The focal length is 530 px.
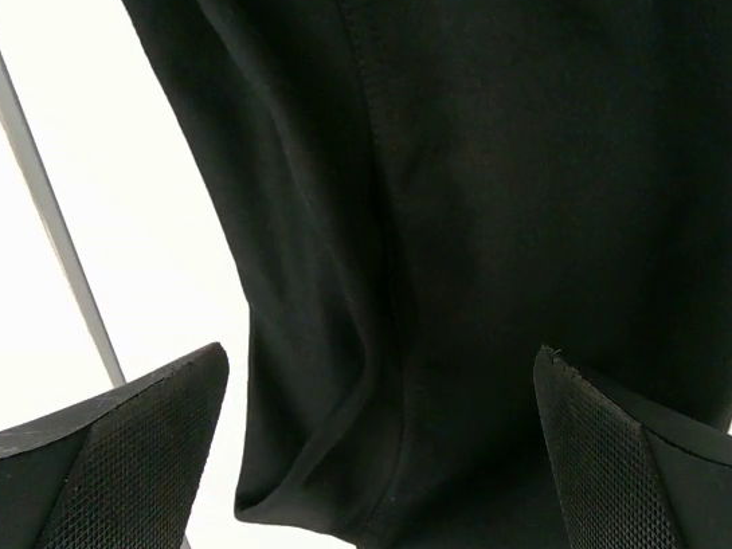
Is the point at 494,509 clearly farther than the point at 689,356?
Yes

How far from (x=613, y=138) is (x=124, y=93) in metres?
0.194

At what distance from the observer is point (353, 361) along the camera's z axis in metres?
0.217

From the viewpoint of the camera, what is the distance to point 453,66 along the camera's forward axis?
15.9 cm

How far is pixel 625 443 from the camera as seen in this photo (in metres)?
0.085

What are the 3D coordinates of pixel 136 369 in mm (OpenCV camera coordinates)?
(-132, 55, 311)

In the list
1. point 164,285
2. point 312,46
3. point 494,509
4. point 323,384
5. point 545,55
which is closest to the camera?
point 545,55

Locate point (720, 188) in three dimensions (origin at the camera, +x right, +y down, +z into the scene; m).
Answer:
(0.099, -0.024, 0.140)

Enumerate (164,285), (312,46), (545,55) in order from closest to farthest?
(545,55) → (312,46) → (164,285)

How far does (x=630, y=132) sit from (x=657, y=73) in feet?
0.054

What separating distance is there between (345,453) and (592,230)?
0.446ft

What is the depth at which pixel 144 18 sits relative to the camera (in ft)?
0.603

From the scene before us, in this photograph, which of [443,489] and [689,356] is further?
[443,489]

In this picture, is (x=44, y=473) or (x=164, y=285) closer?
(x=44, y=473)

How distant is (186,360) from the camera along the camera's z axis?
13.0 cm

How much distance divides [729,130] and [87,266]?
11.48 inches

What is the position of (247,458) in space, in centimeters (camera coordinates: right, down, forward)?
(-5.5, 8.6, 24.6)

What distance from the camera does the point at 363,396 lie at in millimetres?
214

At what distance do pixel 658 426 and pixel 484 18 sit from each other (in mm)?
119

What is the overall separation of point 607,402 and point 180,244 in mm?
209

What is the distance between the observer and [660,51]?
13.6 centimetres

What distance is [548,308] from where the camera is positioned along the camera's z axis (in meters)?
0.175

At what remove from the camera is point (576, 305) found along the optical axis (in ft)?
0.561
